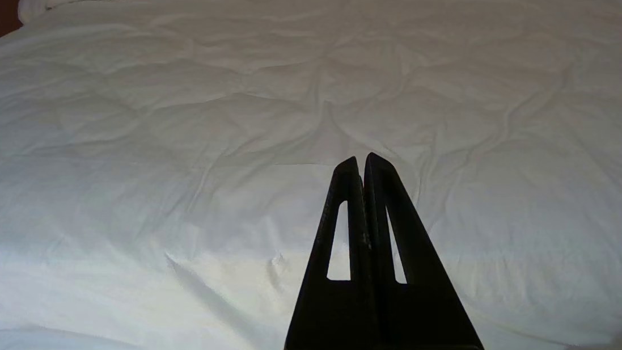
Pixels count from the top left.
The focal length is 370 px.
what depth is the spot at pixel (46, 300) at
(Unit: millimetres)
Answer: Somewhere near 487 mm.
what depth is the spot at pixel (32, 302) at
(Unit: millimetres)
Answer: Somewhere near 489 mm.
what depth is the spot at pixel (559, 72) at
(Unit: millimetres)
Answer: Somewhere near 666 mm.
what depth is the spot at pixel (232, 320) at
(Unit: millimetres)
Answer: Somewhere near 468 mm.
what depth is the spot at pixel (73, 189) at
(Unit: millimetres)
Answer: Somewhere near 507 mm.
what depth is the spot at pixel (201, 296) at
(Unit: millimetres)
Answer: Somewhere near 461 mm.
